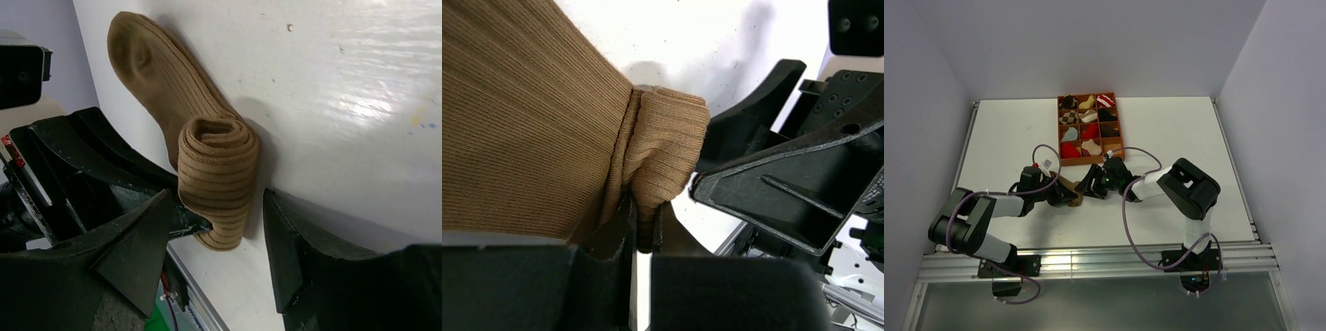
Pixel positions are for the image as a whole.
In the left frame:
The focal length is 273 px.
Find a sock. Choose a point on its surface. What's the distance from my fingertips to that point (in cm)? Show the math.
Where the fingertips would meet: at (217, 197), depth ≈ 14.9 cm
Sock: at (155, 65), depth ≈ 19.8 cm
Ahead = object depth - fingertip depth = 19.8 - 14.9 = 4.9 cm
Right of the fingertips ≈ -4.7 cm
Down from the fingertips ≈ -9.1 cm
Distance = sqrt(ahead^2 + right^2 + down^2) = sqrt(4.9^2 + (-4.7)^2 + (-9.1)^2) = 11.4 cm
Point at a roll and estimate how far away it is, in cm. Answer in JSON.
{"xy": [215, 169], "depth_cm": 13.5}
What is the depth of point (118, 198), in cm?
17.6
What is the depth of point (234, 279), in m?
0.228
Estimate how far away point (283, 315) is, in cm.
9.1
